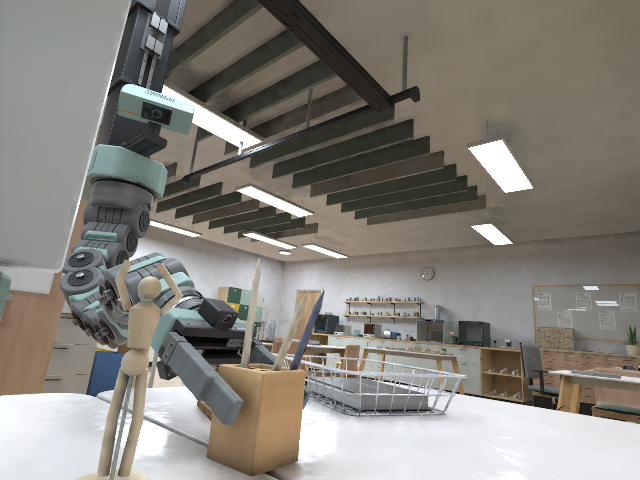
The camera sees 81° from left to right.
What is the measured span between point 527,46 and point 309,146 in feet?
6.549

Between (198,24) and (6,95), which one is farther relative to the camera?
(198,24)

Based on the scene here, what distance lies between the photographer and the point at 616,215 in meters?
5.422

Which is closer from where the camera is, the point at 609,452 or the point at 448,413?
the point at 609,452

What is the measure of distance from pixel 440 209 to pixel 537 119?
7.179 feet

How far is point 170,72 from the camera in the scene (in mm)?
2836

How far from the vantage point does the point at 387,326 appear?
8.454m

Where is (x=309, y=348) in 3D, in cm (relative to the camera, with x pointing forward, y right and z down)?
(418.1, -11.8, 121.6)

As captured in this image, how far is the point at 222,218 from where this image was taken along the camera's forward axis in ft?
23.341

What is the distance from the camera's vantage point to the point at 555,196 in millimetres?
4951

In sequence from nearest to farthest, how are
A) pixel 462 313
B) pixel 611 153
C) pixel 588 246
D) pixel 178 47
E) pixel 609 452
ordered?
pixel 609 452 < pixel 178 47 < pixel 611 153 < pixel 588 246 < pixel 462 313

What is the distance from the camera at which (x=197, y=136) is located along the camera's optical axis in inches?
151.72

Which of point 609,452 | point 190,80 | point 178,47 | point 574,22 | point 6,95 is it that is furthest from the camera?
point 190,80

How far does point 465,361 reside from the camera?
661.8 cm

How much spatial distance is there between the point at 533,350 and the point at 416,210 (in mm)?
2506

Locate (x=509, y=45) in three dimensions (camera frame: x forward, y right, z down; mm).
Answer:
(2570, 1305, -1340)

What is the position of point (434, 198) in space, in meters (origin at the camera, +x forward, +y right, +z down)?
(5.144, 1.578, -0.572)

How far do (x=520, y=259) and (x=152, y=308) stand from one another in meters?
7.775

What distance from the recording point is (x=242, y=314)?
9214mm

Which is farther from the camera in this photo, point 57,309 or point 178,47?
point 178,47

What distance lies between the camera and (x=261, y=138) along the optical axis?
3549mm

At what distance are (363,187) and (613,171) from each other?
111.57 inches

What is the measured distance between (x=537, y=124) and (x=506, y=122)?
28.1 centimetres
